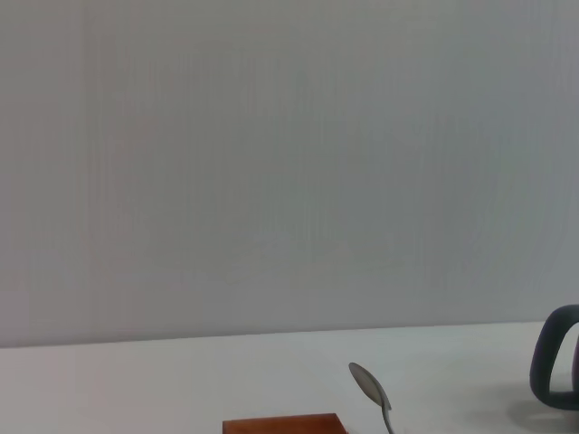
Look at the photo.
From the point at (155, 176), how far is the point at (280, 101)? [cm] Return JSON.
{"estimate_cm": 11.2}
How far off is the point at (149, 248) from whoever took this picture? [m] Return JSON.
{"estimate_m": 0.430}
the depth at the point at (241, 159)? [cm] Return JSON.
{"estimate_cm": 43.0}
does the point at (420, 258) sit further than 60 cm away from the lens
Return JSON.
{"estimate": false}
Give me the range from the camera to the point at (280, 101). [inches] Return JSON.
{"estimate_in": 16.8}
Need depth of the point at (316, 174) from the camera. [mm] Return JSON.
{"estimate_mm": 444}
